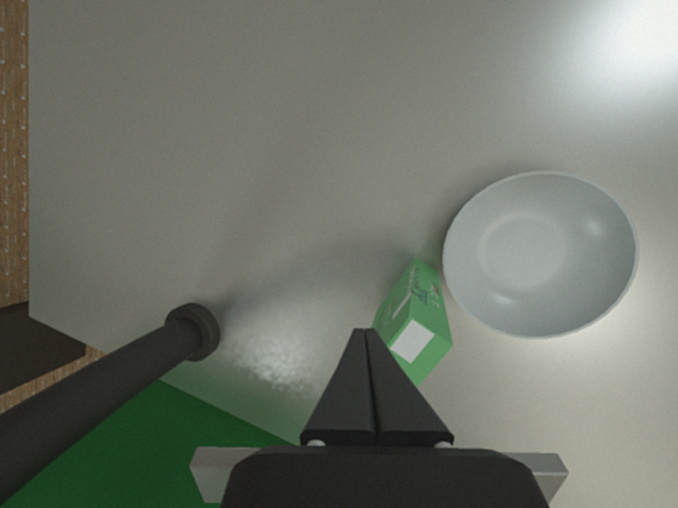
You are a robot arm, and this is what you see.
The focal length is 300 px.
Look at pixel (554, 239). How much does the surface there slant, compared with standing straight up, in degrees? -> 90 degrees
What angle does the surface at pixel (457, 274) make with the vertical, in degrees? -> 43 degrees
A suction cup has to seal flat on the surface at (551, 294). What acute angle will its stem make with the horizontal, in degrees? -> 62 degrees
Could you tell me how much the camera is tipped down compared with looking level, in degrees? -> 71 degrees
